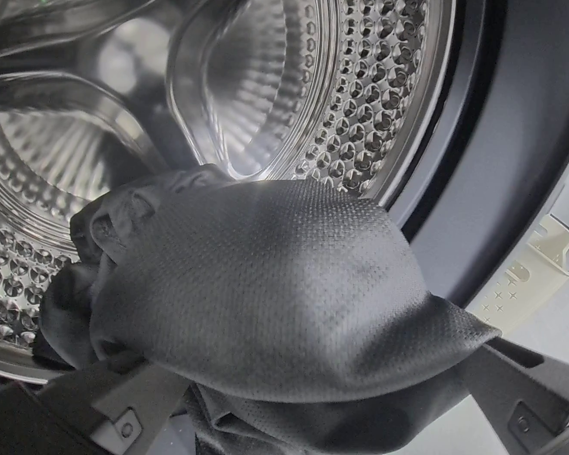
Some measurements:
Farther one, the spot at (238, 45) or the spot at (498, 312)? the spot at (498, 312)
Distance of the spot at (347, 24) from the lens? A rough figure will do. 21 cm
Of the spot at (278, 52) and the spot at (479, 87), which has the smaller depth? the spot at (479, 87)
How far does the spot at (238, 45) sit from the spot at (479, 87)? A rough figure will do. 25 cm
